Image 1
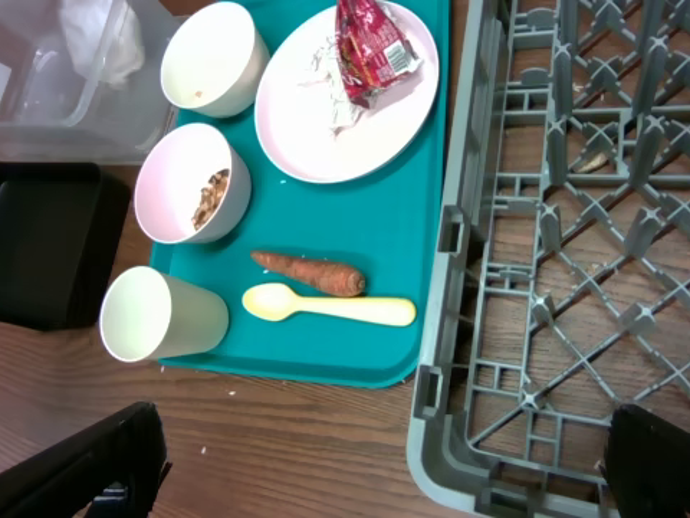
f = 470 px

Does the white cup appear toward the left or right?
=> left
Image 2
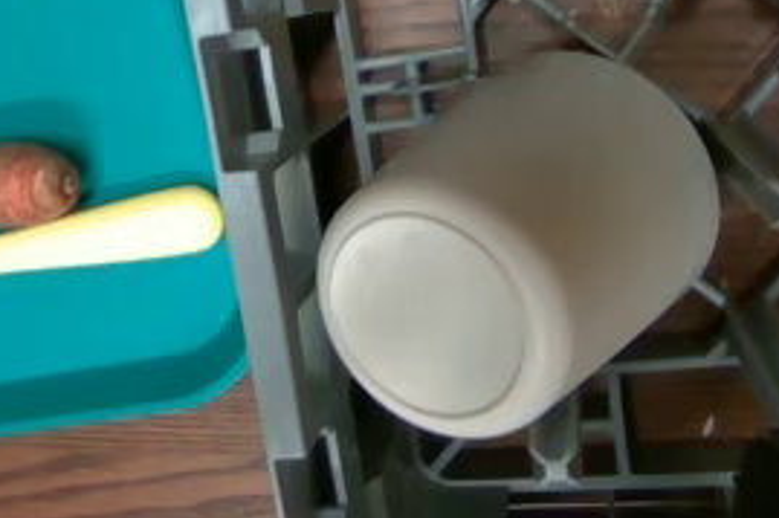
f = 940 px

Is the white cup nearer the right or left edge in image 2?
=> right
